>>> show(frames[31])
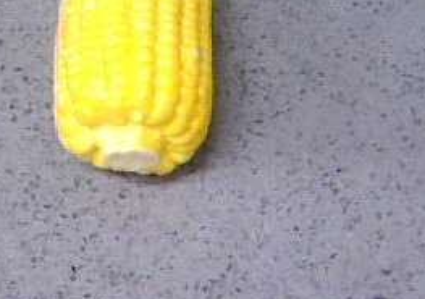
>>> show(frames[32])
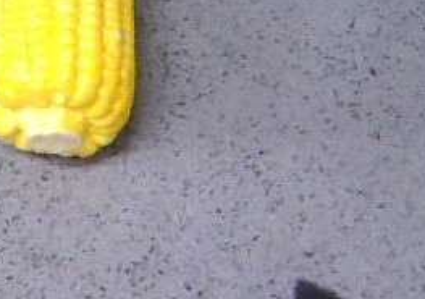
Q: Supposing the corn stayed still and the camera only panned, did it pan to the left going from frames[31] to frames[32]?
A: no
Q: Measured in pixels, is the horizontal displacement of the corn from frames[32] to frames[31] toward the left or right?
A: right
